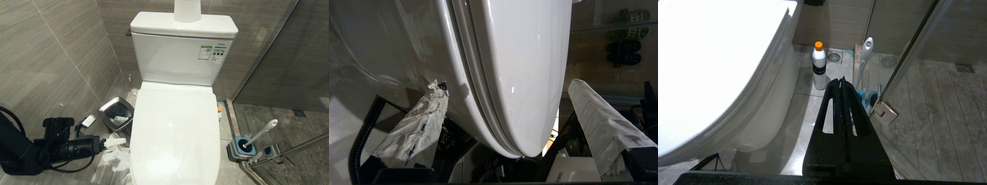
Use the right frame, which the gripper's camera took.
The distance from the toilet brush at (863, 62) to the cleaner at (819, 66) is 0.305 m.
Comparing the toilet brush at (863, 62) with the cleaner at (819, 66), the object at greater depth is the cleaner.
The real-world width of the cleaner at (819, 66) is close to 0.061 m.
